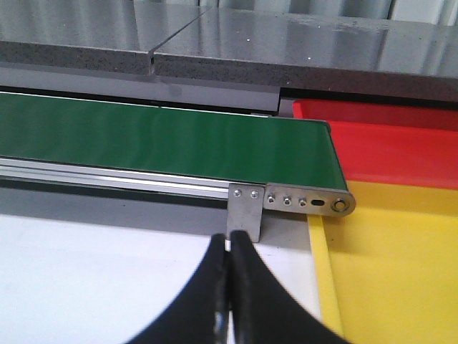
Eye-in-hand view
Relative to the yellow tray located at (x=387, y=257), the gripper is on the left.
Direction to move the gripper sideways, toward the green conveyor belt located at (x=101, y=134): left.
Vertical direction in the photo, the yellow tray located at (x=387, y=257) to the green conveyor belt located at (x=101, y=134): up.
